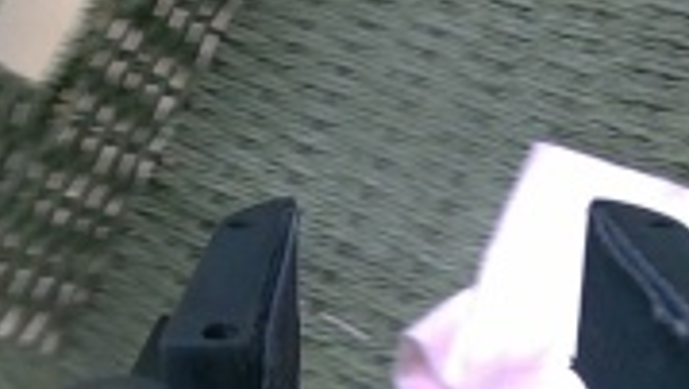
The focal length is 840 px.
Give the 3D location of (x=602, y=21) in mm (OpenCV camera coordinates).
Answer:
(82, -55, 266)

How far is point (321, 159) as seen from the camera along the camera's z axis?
0.963 feet

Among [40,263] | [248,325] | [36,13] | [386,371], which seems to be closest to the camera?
[248,325]

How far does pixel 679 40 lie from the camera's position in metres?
0.251

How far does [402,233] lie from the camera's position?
0.270 m

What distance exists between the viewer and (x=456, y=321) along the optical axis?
234 millimetres

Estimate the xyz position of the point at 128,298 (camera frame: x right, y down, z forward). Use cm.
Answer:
(-7.9, 3.8, 30.7)

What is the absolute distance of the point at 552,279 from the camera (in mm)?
228

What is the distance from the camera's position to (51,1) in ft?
1.116

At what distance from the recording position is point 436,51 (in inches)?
11.28

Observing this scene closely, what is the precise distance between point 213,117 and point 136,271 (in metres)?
0.064

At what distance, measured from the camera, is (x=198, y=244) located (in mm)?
302

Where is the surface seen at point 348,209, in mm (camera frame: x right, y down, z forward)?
(2, 5, 281)

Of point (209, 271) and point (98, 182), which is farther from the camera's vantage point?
point (98, 182)

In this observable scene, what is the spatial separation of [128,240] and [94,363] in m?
0.047

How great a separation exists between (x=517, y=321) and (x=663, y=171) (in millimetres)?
64

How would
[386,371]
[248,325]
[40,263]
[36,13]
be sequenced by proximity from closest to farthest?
[248,325] < [386,371] < [40,263] < [36,13]

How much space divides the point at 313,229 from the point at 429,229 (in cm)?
4.2

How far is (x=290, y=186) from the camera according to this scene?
293 millimetres

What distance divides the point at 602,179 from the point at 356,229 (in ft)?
0.272

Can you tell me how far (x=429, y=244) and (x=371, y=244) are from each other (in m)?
0.020

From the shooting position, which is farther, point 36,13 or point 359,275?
point 36,13

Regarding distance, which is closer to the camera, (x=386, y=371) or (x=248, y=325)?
(x=248, y=325)
